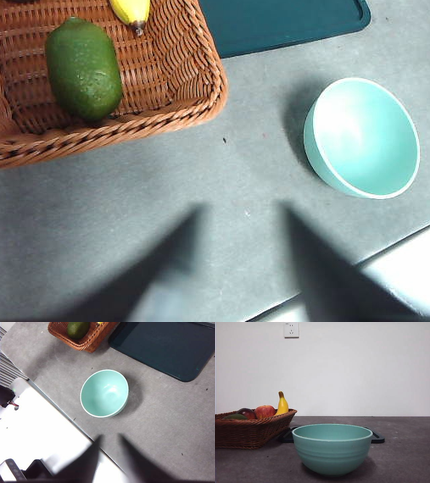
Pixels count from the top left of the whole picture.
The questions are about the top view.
the brown wicker basket near <194, 42> depth estimate - 13.0 inches
the avocado near <84, 68> left/right of gripper - Left
fingers to the avocado near <84, 68> forward along the gripper's pointing direction - 6.8 inches
the brown wicker basket near <194, 42> horizontal offset from tool tip - 1.7 inches left
